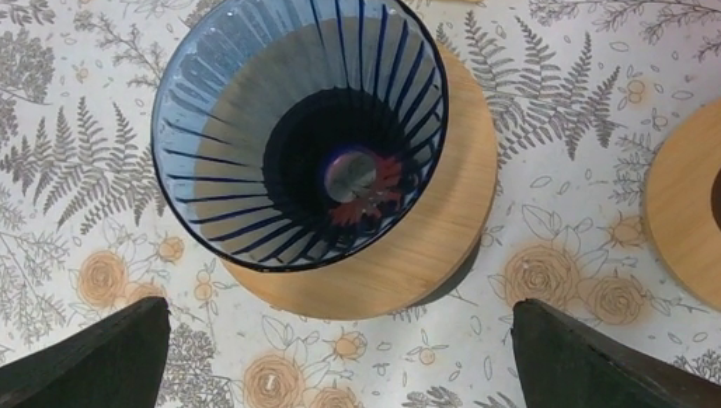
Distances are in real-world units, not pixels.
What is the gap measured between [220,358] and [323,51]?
23.6 cm

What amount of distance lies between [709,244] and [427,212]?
172mm

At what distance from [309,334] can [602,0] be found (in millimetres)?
267

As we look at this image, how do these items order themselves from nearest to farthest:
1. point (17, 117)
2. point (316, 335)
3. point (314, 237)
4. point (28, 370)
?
point (28, 370), point (314, 237), point (316, 335), point (17, 117)

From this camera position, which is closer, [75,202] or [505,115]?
[505,115]

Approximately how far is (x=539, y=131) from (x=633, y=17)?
0.086 m

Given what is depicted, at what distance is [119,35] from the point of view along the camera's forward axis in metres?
0.455

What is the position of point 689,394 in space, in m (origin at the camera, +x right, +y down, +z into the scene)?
(0.046, 0.027, 0.085)

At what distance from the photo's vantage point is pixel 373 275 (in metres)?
0.220

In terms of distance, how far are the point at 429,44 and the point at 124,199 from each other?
1.020 feet

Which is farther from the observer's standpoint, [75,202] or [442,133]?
[75,202]

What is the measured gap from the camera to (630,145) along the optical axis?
13.72 inches

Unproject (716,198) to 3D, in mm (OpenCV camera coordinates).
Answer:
(178, -3, 308)

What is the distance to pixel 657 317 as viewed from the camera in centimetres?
32.5

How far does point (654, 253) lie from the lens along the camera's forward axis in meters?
0.333

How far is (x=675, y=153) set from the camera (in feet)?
1.046

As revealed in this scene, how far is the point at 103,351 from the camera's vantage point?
0.350ft

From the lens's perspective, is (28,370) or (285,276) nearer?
(28,370)

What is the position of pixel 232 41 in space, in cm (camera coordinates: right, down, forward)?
(-4.3, -5.4, 20.5)

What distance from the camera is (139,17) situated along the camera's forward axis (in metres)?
0.454

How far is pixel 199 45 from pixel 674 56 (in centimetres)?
27.9

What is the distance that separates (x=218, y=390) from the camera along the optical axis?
376mm

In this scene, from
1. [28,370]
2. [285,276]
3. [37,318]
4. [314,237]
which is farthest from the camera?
[37,318]
